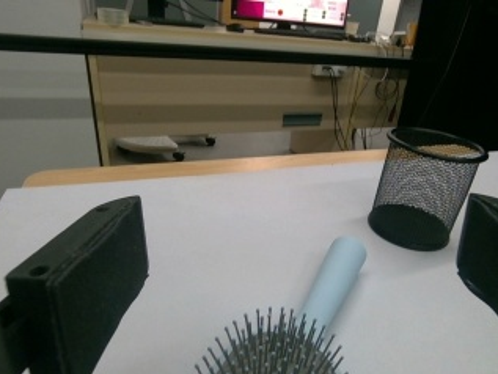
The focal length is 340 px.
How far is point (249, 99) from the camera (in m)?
1.515
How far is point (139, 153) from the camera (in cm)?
195.5
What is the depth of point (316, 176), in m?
0.462
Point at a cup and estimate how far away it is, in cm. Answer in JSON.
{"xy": [432, 159], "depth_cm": 28.8}
